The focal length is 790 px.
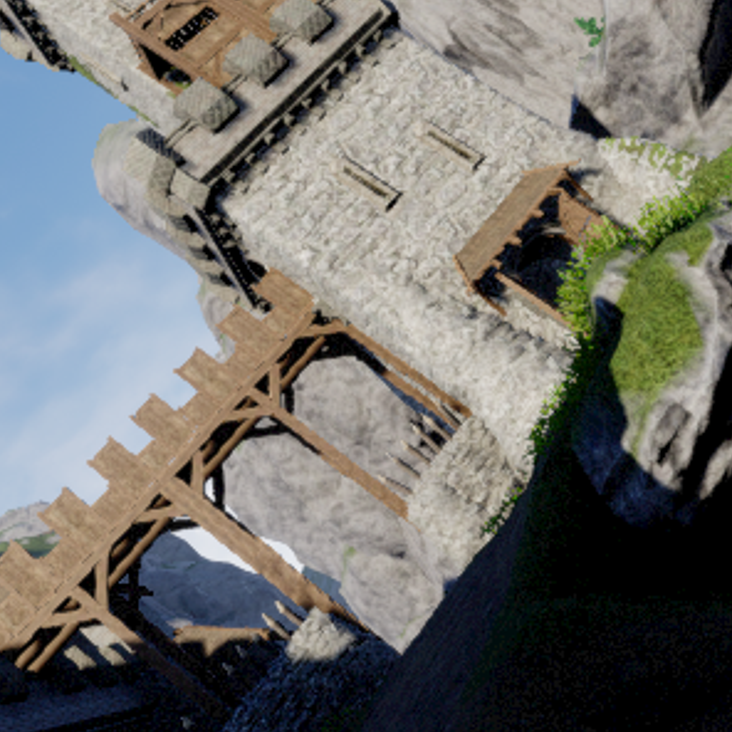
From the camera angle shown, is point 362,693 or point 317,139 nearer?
point 362,693

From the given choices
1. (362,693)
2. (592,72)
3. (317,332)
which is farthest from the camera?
(592,72)

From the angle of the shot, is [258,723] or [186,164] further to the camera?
[186,164]

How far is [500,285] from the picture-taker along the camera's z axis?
2618 cm

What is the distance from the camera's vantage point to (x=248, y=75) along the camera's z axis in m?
28.8

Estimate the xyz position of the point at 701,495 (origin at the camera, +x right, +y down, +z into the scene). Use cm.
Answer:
(472, 182, 1076)

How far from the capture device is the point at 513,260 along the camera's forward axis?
2618 centimetres

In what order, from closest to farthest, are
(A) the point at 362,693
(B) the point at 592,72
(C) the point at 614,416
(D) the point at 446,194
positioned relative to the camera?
1. (C) the point at 614,416
2. (A) the point at 362,693
3. (D) the point at 446,194
4. (B) the point at 592,72

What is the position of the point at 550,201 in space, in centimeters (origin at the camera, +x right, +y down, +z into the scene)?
(651, -587, 2696)

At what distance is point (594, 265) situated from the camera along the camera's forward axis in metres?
15.0

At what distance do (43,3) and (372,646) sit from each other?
97.2 ft

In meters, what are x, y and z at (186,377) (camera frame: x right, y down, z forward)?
(-6.07, 0.21, 29.62)

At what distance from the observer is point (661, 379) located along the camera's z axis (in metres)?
10.6

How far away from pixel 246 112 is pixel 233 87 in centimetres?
113

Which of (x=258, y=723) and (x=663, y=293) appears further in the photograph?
(x=258, y=723)

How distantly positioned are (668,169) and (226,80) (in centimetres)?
1664

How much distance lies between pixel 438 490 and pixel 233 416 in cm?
768

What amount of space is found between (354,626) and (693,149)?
22.9 m

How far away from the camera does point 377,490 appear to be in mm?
27743

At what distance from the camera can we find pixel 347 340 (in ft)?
104

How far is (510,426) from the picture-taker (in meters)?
24.7

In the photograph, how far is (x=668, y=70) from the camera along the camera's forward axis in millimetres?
31977

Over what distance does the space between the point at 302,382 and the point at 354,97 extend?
34176 mm
